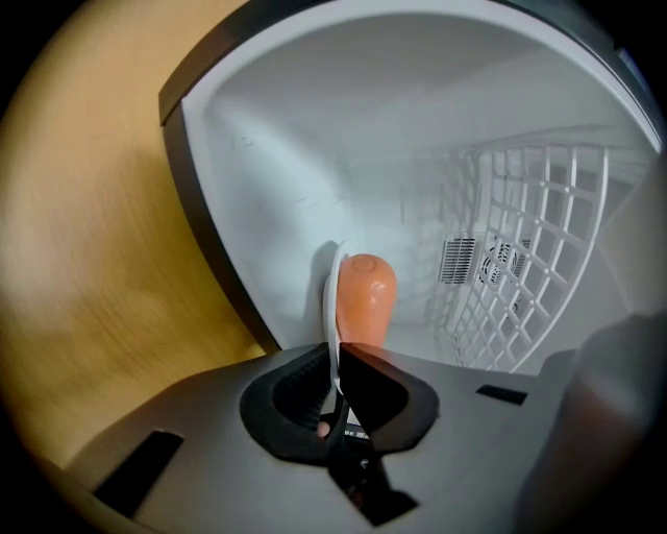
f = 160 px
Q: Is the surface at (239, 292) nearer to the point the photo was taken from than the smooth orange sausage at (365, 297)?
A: yes
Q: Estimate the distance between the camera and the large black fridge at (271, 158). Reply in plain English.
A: 6.4 centimetres.
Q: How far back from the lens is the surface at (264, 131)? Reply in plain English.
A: Roughly 5.4 centimetres.
